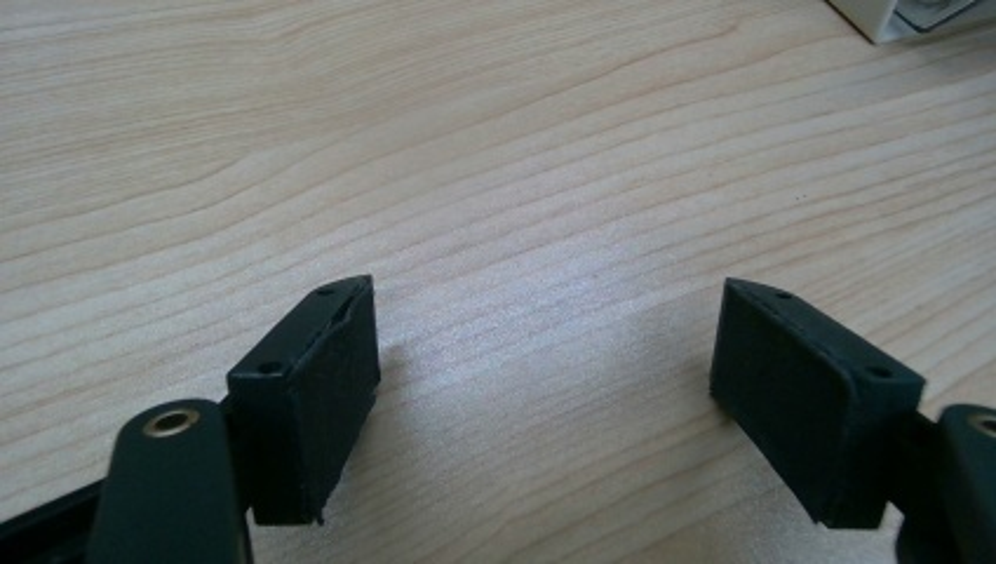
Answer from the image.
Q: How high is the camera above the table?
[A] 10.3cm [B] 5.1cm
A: A
